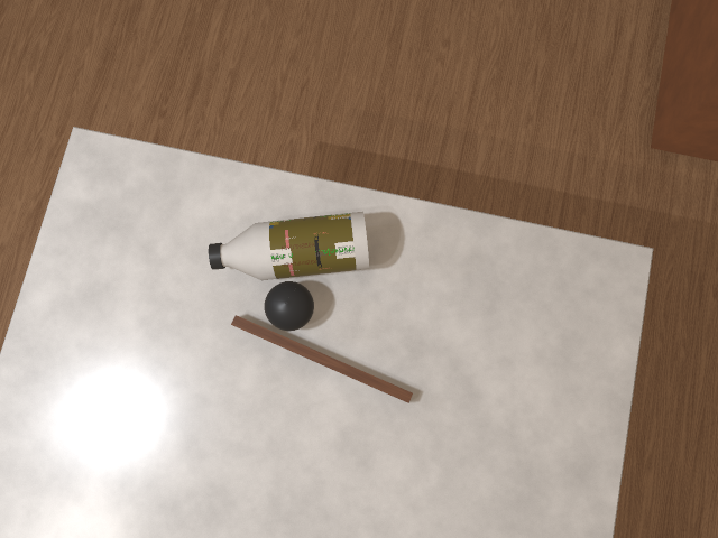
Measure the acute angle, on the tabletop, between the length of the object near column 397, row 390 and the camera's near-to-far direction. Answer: 65°
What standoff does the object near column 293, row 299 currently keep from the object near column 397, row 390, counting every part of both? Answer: 0.7 cm
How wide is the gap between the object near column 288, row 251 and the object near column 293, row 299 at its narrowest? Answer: 0.4 cm
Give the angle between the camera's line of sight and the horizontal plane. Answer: 80°
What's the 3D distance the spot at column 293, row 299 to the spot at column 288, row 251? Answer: 5.3 cm
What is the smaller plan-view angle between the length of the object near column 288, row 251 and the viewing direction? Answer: 86°
